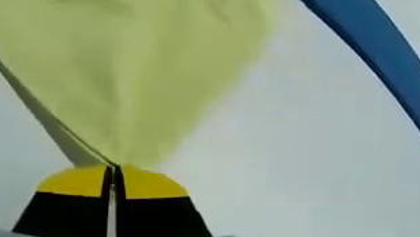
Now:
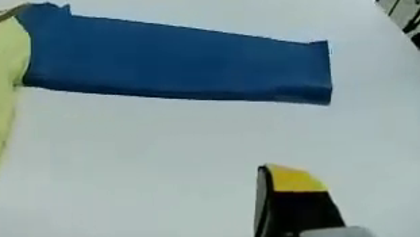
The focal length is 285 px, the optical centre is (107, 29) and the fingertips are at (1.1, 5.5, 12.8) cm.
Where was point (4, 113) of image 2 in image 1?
[271, 2]
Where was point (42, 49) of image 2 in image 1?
out of view
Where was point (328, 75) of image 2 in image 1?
out of view
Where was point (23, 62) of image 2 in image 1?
out of view
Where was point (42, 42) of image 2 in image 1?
out of view
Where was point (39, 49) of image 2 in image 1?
out of view
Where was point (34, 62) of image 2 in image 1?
out of view
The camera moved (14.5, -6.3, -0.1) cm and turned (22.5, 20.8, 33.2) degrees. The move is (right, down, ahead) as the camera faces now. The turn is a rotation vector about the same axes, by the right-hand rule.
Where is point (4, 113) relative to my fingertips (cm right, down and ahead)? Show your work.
Same point in image 1: (271, 2)
Lens distortion: too large to triangulate
Depth by eye ≈ 24.6 cm
Right of the camera ≈ -9.6 cm
Down from the camera ≈ 7.8 cm
From the fingertips = (right, down, depth) - fingertips = (-9.6, 7.8, 24.6) - (1.1, 5.5, 12.8) = (-10.7, 2.3, 11.8) cm
Between the fingers? no
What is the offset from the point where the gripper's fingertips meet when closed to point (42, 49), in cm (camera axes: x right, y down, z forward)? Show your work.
Same point in image 1: out of view, so can't triangulate
Depth by eye ≈ 32.6 cm
Right of the camera ≈ -7.6 cm
Down from the camera ≈ 2.3 cm
From the fingertips = (right, down, depth) - fingertips = (-7.6, 2.3, 32.6) - (1.1, 5.5, 12.8) = (-8.7, -3.2, 19.8) cm
Between the fingers? no
